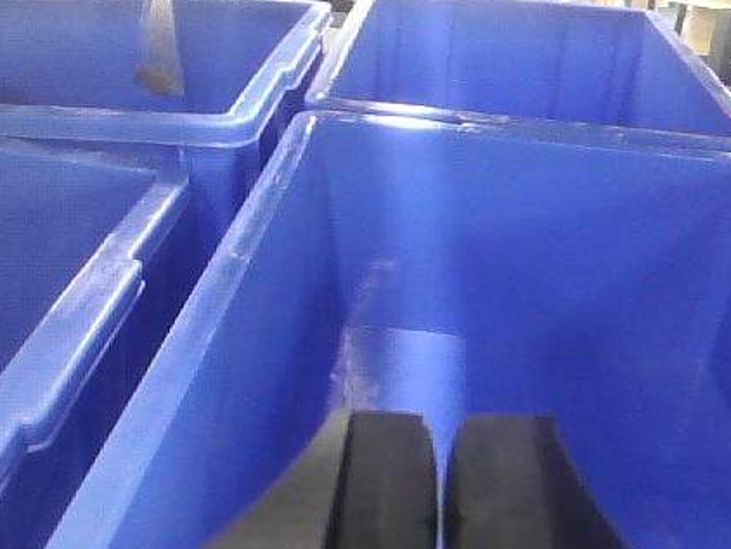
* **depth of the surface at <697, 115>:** 743 millimeters
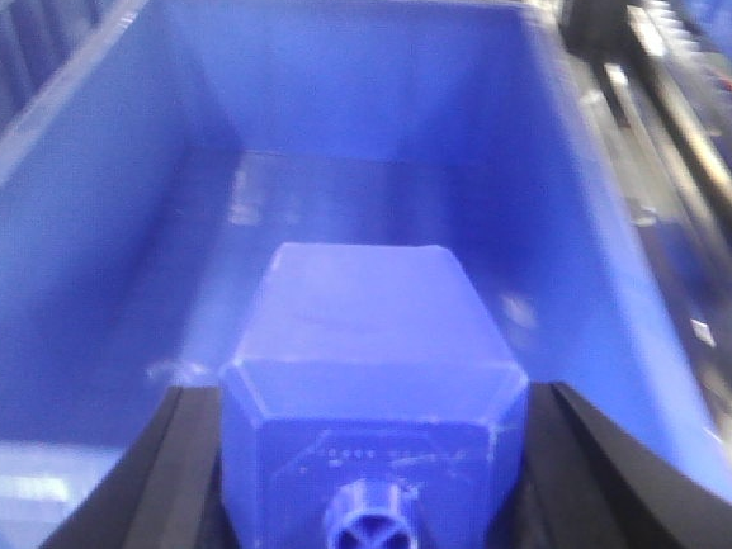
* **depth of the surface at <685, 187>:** 682 millimeters
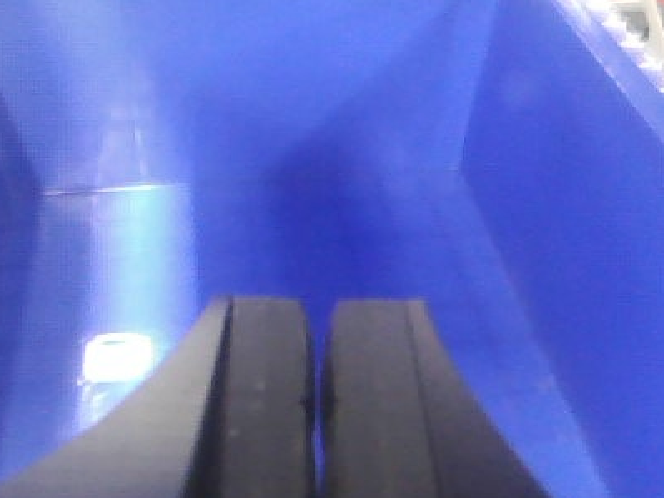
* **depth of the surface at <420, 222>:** 535 millimeters
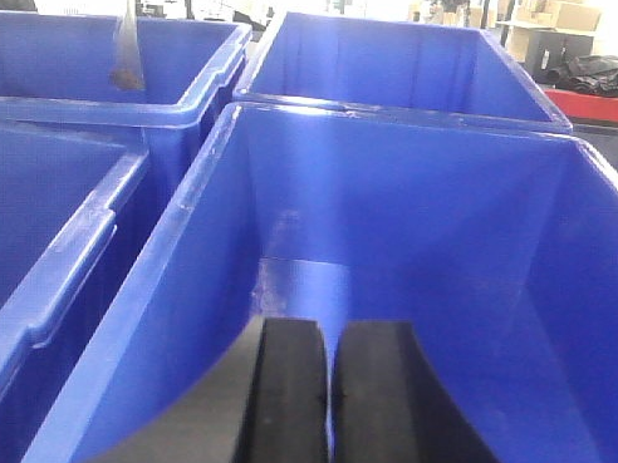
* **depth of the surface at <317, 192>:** 626 millimeters
